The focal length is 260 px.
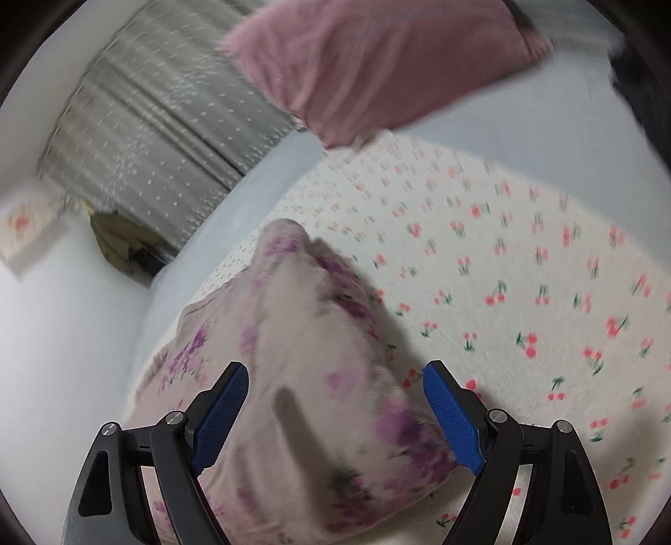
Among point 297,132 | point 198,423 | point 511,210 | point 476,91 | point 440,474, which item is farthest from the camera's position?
point 297,132

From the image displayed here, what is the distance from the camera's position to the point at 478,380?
132mm

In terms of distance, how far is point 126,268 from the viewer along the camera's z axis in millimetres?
1741

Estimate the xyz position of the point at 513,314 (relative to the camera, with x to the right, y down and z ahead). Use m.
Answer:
(0.114, 0.015, 0.138)

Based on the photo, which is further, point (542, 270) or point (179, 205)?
point (179, 205)

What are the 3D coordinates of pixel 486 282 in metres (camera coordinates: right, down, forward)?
(0.107, -0.006, 0.162)

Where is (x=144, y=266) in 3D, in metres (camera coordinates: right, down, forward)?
(-1.842, -0.235, 1.960)

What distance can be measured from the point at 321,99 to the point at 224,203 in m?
0.914

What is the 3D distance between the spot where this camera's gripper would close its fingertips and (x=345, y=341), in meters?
0.012

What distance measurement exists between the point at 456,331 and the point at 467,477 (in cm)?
9.5

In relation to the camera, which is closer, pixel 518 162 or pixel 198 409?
pixel 198 409

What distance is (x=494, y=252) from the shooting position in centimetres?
16.8

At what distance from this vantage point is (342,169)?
0.419 meters

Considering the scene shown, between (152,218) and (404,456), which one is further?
(152,218)

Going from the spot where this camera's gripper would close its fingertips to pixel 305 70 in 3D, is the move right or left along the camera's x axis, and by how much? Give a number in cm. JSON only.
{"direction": "left", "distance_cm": 5.6}

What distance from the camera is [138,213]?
5.956ft

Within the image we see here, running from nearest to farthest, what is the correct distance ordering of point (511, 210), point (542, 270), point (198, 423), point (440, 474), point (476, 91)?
point (198, 423) < point (440, 474) < point (542, 270) < point (511, 210) < point (476, 91)

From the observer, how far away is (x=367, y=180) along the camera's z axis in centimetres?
34.5

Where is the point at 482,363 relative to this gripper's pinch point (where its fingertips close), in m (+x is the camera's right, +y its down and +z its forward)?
(0.088, 0.008, 0.007)

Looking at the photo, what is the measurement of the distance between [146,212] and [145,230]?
17.8 cm

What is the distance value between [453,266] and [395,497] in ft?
0.540

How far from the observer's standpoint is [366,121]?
40.0cm

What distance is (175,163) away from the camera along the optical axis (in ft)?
5.622

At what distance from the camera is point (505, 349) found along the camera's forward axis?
0.131 metres

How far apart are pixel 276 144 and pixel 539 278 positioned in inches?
91.44

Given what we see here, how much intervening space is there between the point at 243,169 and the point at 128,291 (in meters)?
1.523

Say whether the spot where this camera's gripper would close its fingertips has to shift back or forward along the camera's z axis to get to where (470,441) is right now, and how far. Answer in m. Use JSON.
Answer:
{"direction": "back", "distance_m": 0.067}
